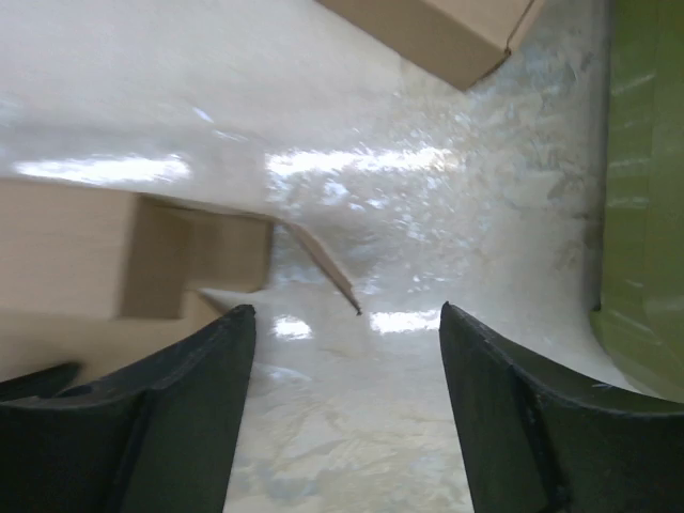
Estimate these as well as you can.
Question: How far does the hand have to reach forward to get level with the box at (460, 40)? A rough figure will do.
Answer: In the gripper's forward direction, the gap from the tips to the box at (460, 40) measures 127 millimetres.

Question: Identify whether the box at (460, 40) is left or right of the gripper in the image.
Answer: To grasp the box at (460, 40), the jaws have to slide right.

